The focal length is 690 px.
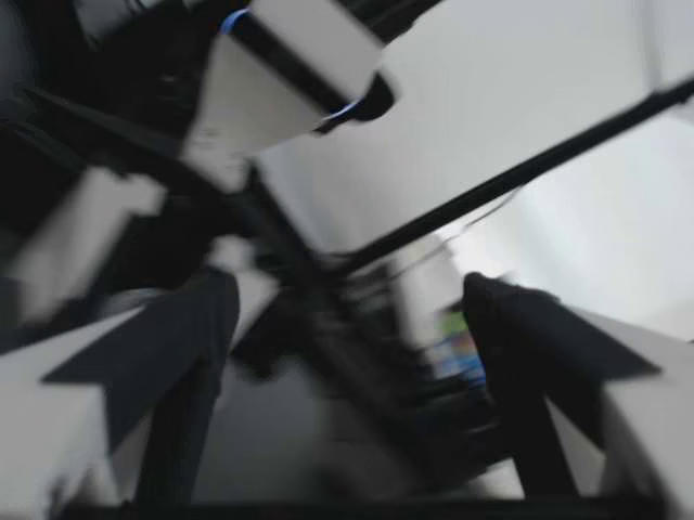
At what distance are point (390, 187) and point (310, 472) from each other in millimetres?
430

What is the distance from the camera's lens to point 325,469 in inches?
21.77

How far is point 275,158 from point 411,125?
17.8cm

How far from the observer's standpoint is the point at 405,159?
86.5 cm

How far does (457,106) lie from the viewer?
0.847m

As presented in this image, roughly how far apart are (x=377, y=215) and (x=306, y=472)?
42.1 centimetres

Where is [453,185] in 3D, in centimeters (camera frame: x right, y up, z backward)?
(10.6, 8.8, -86.4)

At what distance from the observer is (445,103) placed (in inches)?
33.36

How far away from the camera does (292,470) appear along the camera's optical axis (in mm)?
509

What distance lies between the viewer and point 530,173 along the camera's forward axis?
810 mm

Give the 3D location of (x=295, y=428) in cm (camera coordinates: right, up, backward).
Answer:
(-5.8, -13.6, -54.5)

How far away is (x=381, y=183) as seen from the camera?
874 mm

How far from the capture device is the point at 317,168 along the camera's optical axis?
2.892 ft

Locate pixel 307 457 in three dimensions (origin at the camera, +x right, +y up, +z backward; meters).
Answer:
(-0.048, -0.158, -0.540)

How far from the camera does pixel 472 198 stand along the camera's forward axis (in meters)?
0.819

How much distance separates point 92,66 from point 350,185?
42.0 centimetres
